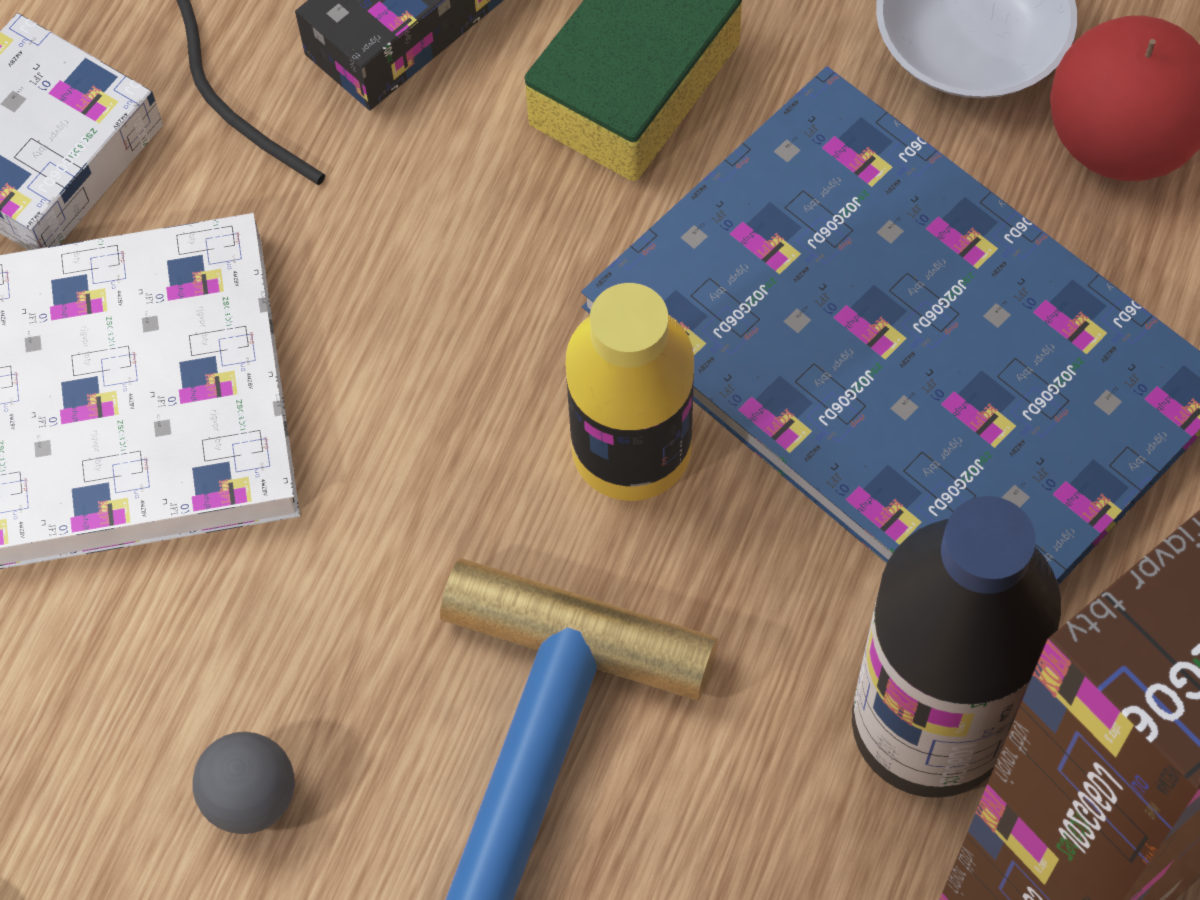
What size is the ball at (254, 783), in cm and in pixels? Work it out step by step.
Real size ≈ 3.9 cm
Endpoints: (192, 783), (294, 783)
Apparent size = 294 − 192 = 102 px
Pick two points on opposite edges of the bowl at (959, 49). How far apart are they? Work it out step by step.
Real size ≈ 8.1 cm
Endpoints: (888, 49), (1068, 49)
Apparent size = 1068 − 888 = 180 px
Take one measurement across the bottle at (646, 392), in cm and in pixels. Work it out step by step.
Real size ≈ 4.9 cm
Endpoints: (567, 392), (692, 392)
Apparent size = 692 − 567 = 125 px
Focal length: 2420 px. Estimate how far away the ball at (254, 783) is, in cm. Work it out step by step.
Depth = focal length × real size / apparent size = 2420 × 3.9 / 102 = 92.5 cm
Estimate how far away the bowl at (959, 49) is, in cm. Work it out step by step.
Depth = focal length × real size / apparent size = 2420 × 8.1 / 180 = 108.9 cm
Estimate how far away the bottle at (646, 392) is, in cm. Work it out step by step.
Depth = focal length × real size / apparent size = 2420 × 4.9 / 125 = 94.9 cm
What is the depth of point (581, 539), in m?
1.011
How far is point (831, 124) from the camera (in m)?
1.078
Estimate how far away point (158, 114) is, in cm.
109.2
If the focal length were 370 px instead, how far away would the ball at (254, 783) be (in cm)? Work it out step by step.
Depth = focal length × real size / apparent size = 370 × 3.9 / 102 = 14.1 cm
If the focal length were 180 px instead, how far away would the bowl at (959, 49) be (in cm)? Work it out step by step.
Depth = focal length × real size / apparent size = 180 × 8.1 / 180 = 8.1 cm
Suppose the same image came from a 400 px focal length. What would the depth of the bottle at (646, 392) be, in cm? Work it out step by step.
Depth = focal length × real size / apparent size = 400 × 4.9 / 125 = 15.7 cm
